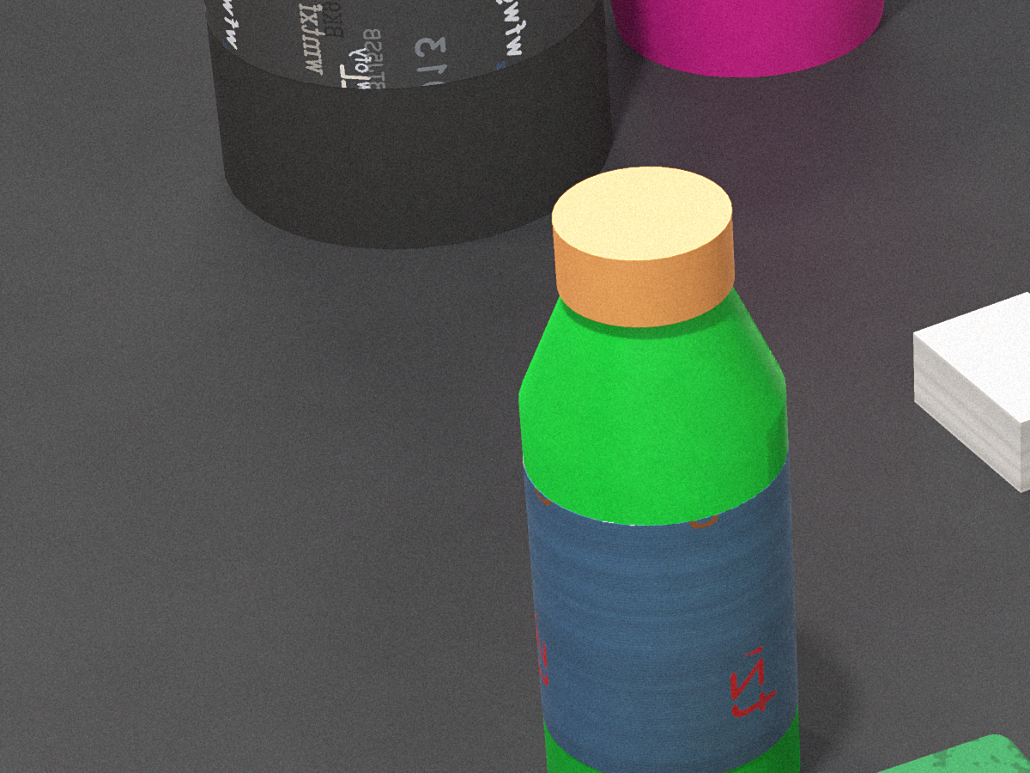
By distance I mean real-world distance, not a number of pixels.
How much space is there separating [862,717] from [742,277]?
0.15 m

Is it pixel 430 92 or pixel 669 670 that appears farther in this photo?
pixel 430 92

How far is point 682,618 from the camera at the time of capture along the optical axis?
742 millimetres

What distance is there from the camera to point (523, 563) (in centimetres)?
84.4

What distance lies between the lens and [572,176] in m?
0.95

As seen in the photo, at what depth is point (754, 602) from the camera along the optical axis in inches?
29.41

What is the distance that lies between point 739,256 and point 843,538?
10.7 cm

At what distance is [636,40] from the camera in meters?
1.01

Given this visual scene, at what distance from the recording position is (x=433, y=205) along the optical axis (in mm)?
939

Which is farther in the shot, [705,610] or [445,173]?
[445,173]

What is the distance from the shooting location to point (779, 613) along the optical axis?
2.478ft

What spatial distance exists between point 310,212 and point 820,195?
0.11m

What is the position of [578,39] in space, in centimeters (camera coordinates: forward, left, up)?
(94.1, -1.4, 7.5)

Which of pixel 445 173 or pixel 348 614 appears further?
pixel 445 173

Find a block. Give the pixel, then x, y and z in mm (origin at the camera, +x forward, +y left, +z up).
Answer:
[981,383], at (856, -92, 1)

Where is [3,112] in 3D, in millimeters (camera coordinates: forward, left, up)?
(1007, 118, 63)

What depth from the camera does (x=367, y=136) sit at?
0.93 meters

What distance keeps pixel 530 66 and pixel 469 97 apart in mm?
15
